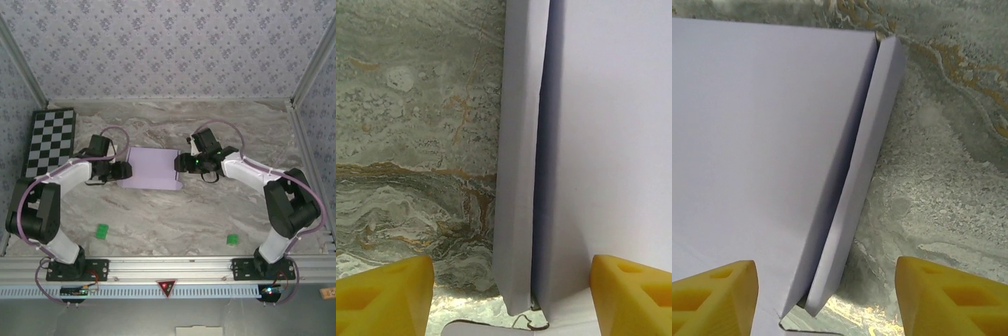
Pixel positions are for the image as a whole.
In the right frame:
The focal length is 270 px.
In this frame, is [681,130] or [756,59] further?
[681,130]

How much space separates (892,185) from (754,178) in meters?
0.080

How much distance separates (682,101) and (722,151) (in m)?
0.052

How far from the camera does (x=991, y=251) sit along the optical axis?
0.472 feet

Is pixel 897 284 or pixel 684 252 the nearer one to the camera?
pixel 897 284

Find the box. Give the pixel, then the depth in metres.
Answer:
(738, 126), 0.150 metres

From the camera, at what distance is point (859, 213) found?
0.543 ft

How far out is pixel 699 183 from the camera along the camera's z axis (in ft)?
0.525

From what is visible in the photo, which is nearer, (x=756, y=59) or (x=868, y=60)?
(x=868, y=60)

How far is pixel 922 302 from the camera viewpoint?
0.238 feet

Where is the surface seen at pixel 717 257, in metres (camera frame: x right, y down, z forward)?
(-0.069, 0.051, 0.150)

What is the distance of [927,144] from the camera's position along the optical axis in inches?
6.21

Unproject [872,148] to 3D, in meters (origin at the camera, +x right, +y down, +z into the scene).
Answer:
(0.017, -0.010, 0.142)

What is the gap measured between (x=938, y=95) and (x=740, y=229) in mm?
133

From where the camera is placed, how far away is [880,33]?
170 mm

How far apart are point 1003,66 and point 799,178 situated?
4.68 inches

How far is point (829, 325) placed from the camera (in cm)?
17.8

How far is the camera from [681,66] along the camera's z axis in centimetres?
17.4
